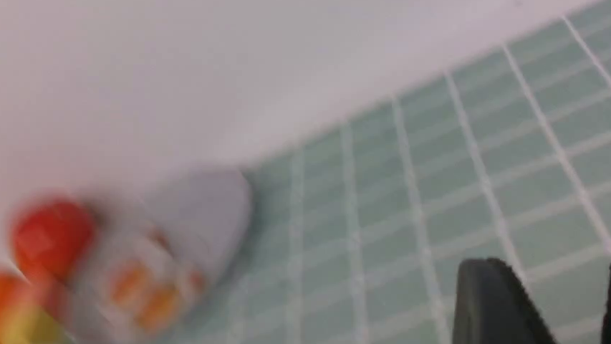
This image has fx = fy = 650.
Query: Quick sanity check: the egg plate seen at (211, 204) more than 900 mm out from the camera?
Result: no
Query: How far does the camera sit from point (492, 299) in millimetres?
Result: 98 mm from the camera.
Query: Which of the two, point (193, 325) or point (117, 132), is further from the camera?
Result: Point (117, 132) lies farther out.
